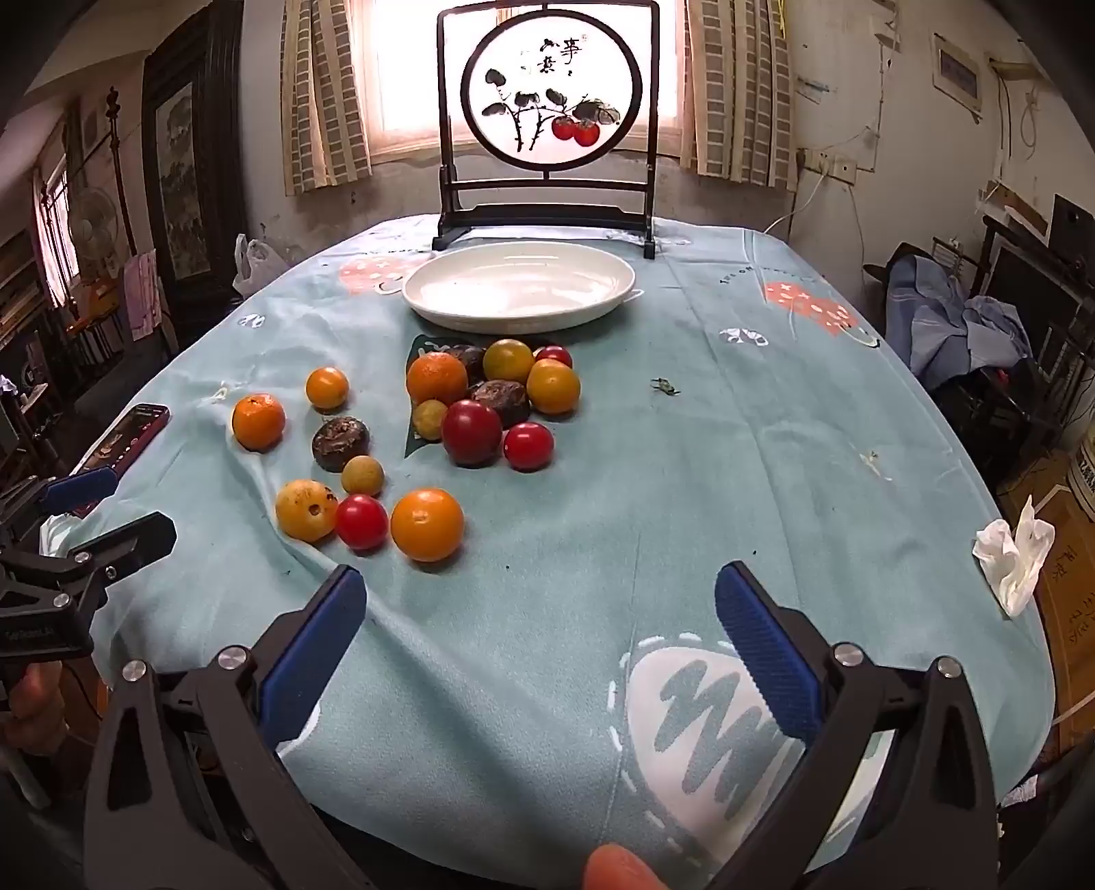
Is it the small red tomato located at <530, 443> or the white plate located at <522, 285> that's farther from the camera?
the white plate

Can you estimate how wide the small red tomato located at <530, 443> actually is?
3.0 centimetres

